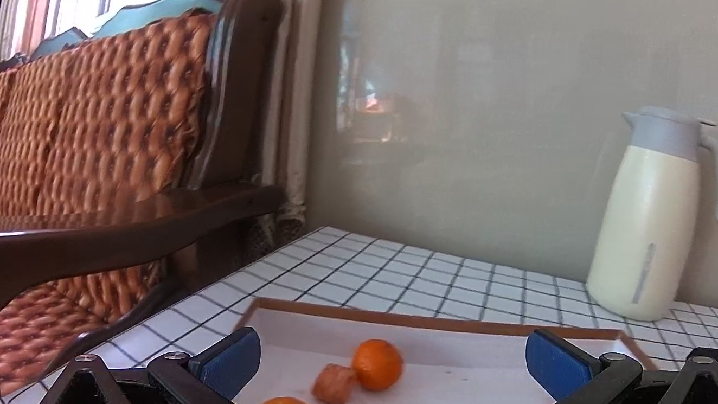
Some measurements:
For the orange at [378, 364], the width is 36 millimetres.
